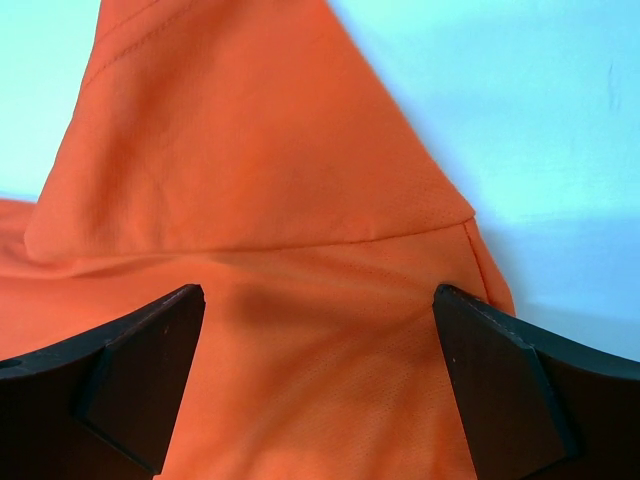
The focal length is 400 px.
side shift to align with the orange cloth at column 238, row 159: Left: 3 cm
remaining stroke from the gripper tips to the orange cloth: 5 cm
